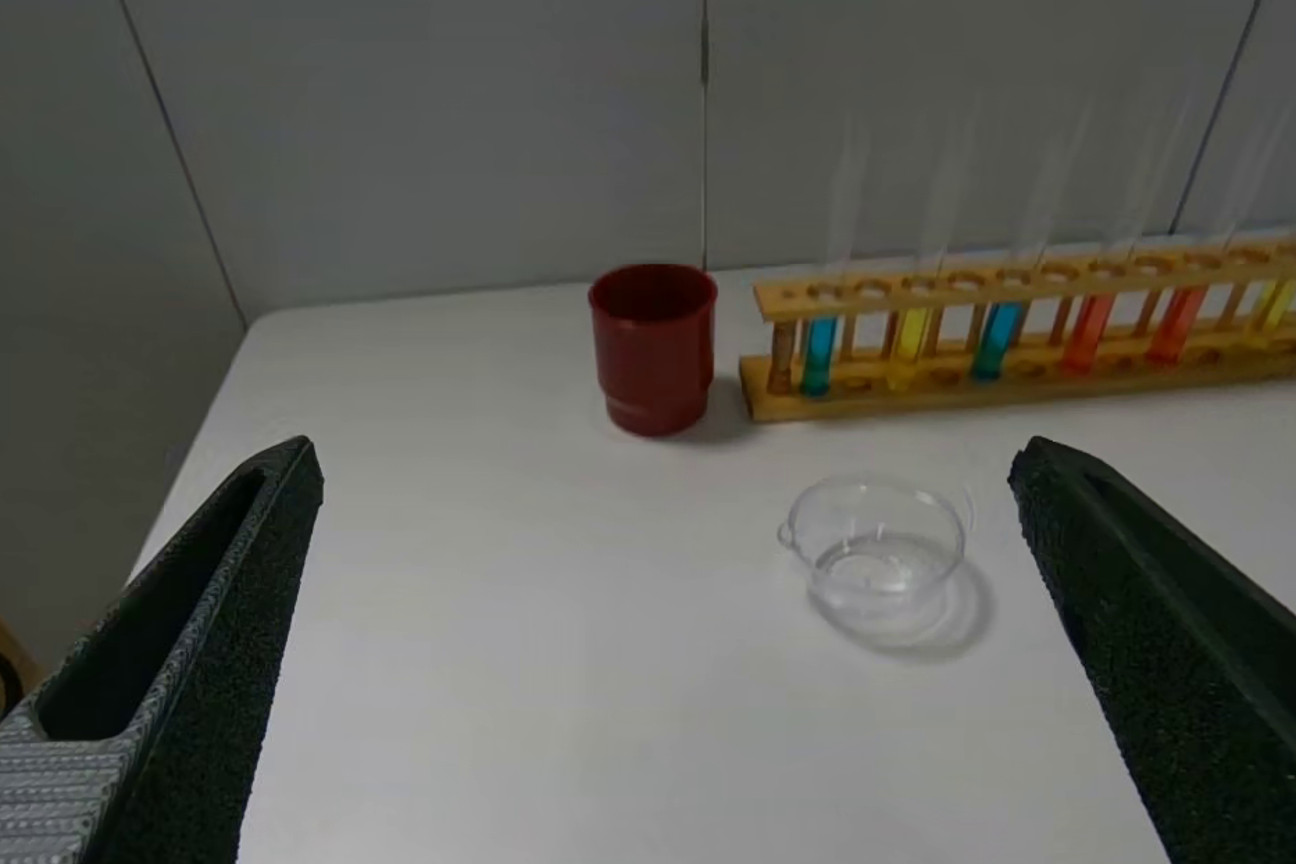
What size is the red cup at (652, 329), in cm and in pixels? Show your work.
True span ≈ 11.4 cm
Edges: (652, 264), (652, 435)
Apparent span = 435 − 264 = 171 px
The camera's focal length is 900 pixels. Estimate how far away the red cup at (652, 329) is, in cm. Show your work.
Distance from the camera = focal length × true span / apparent span = 900 × 11.4 / 171 = 60.0 cm
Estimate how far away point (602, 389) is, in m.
0.600
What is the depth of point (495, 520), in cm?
54.8
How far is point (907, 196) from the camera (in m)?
0.724
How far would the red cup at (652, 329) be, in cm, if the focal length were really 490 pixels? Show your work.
Distance from the camera = focal length × true span / apparent span = 490 × 11.4 / 171 = 32.7 cm
